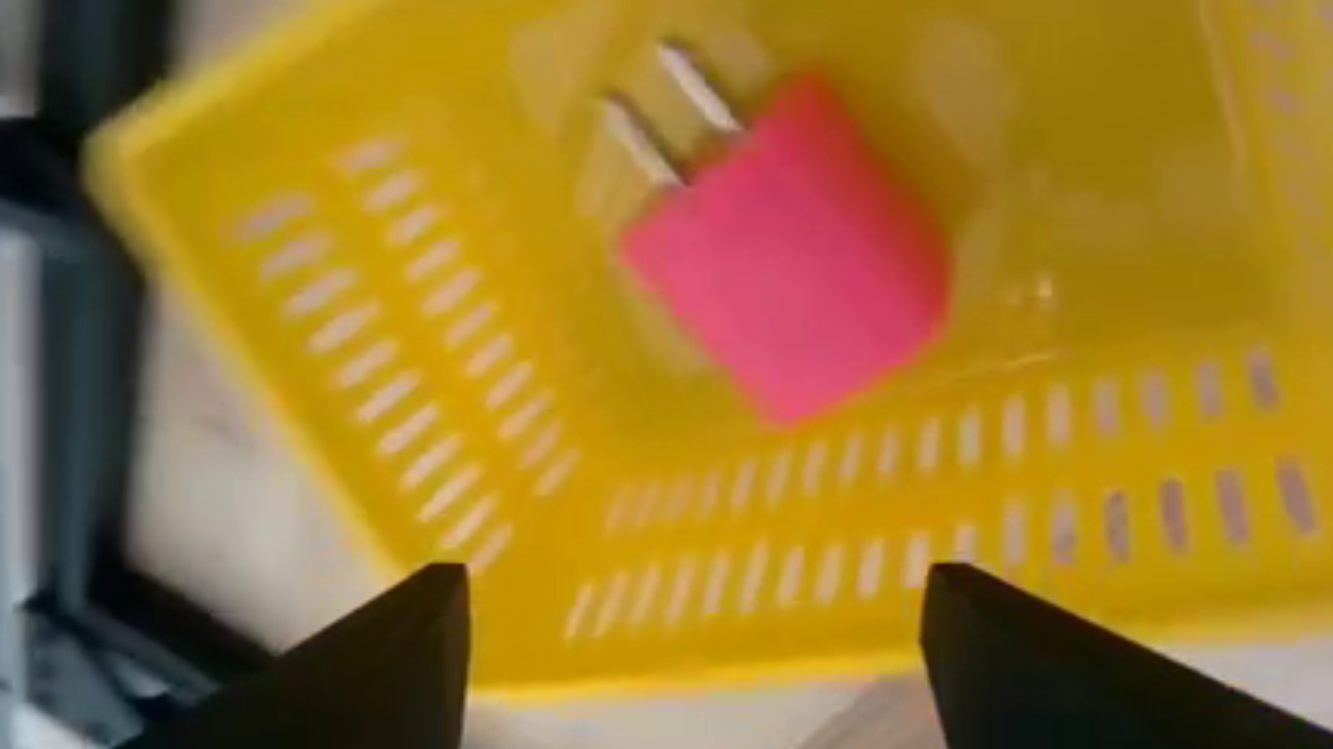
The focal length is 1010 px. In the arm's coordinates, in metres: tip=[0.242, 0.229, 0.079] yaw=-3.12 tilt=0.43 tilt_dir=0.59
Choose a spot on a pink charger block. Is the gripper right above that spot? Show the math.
Pink charger block: at (787, 255)
Spot straight below the gripper: (824, 350)
Gap right in the image ≈ -0.008 m
Gap up in the image ≈ 0.014 m
Image right, in the arm's axes = (cos(yaw), sin(yaw)) = (cos(-3.12), sin(-3.12)) = (-1.000, -0.022)
Image up, in the arm's axes = (-sin(yaw), cos(yaw)) = (0.022, -1.000)
Move = gap right × image right + gap up × image up = -0.008 × (-1.000, -0.022) + 0.014 × (0.022, -1.000) = (0.008, -0.014) m
Target = tip + move = (0.242, 0.229) + (0.008, -0.014) = (0.250, 0.215) m
Distance to move = √(0.008² + (-0.014)²) = 0.016 m
Lined up (within 0.02 m)? 0.016 < 0.02, so yes
